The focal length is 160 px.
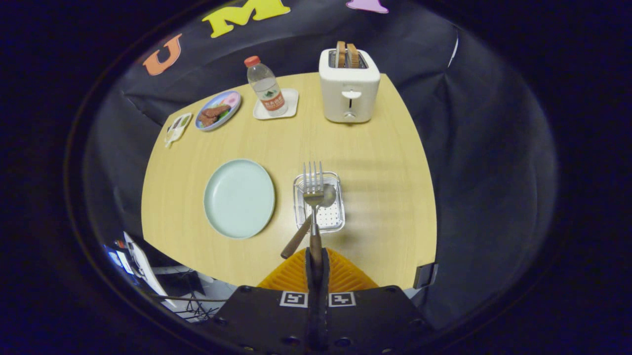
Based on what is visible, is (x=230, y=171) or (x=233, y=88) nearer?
(x=230, y=171)

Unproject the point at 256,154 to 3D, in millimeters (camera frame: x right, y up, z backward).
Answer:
(-163, 76, -377)

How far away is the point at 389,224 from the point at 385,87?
1.665 feet

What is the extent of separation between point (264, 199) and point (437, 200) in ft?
2.161

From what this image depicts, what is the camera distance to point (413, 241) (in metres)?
0.276

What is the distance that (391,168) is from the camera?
1.109 feet

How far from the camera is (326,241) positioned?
297 millimetres

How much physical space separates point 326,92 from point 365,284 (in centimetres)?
34.6

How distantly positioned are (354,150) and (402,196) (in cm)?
16.4

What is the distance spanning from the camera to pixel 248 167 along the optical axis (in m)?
0.353

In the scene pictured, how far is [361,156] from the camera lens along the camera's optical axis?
35.4 cm

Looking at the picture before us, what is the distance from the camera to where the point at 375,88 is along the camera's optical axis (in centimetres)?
25.4

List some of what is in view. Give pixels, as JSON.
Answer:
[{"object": "clear perforated cutlery holder", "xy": [322, 212]}]

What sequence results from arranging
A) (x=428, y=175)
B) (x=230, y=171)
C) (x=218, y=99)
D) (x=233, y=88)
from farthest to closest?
(x=233, y=88) > (x=218, y=99) > (x=230, y=171) > (x=428, y=175)

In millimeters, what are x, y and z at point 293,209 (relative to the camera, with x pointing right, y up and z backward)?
(-58, -71, -327)

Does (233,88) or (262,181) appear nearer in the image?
(262,181)

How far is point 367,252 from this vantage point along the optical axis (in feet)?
0.919

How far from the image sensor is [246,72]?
0.486 meters
